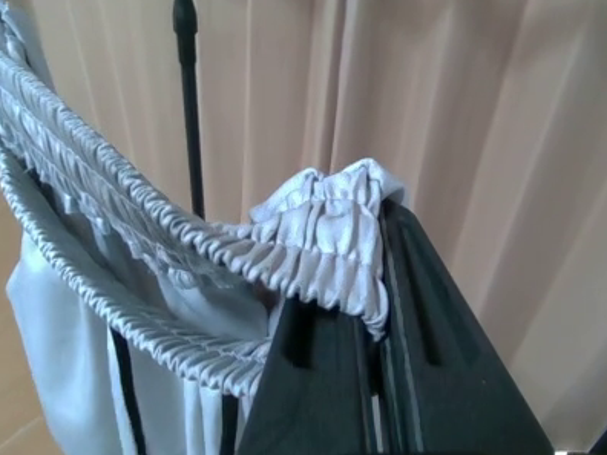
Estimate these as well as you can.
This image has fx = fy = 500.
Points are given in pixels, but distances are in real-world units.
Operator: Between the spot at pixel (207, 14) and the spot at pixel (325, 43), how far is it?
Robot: Around 265 millimetres
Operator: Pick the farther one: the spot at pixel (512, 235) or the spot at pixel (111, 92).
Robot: The spot at pixel (111, 92)
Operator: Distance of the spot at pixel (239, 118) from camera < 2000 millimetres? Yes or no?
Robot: Yes
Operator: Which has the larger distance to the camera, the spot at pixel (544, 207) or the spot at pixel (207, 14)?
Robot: The spot at pixel (207, 14)
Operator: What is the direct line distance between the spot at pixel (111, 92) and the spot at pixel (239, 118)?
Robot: Around 382 millimetres
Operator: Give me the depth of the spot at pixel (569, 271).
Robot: Around 819 millimetres
